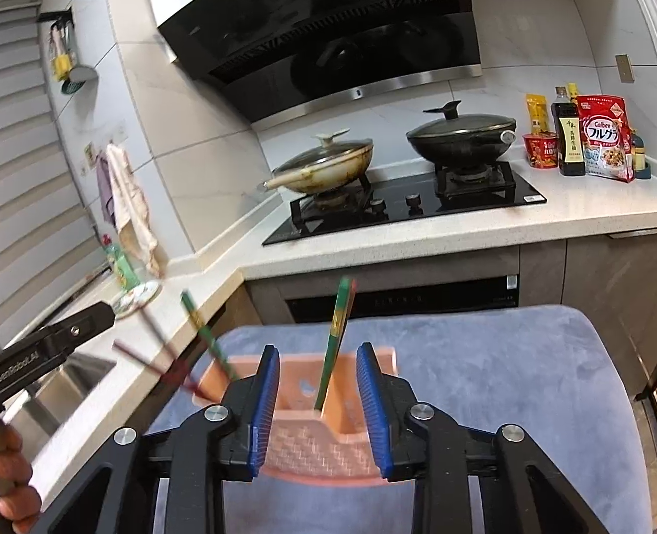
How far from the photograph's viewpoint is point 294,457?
255 mm

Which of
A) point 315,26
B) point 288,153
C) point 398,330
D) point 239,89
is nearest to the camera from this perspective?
point 398,330

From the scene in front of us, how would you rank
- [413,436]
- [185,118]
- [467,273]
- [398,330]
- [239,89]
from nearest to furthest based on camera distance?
[413,436]
[398,330]
[467,273]
[185,118]
[239,89]

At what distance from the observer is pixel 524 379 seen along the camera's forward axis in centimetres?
31.1

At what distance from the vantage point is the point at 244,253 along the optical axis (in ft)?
2.815

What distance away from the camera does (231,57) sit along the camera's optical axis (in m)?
0.744

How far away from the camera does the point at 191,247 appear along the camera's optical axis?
81.2 centimetres

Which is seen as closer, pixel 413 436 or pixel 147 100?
pixel 413 436

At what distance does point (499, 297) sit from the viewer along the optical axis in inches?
24.85

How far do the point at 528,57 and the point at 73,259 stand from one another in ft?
5.824

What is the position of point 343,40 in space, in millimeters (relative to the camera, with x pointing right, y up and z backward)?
(53, 710, -773)

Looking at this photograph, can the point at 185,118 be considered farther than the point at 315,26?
Yes

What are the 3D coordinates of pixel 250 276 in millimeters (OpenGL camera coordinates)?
(-203, -25, -780)

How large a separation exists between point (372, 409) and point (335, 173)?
0.776 metres

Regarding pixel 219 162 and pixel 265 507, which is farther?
pixel 219 162

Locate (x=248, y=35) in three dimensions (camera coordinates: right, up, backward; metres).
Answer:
(-0.222, 0.673, -0.683)

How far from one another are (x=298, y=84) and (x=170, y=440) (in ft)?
3.614

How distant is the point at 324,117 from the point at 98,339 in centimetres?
107.2

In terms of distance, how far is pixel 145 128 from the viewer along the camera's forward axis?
0.664 m

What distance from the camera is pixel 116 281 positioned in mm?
952

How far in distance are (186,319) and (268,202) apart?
0.706 meters

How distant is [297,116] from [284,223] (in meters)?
0.441

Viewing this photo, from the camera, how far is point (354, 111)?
1044mm
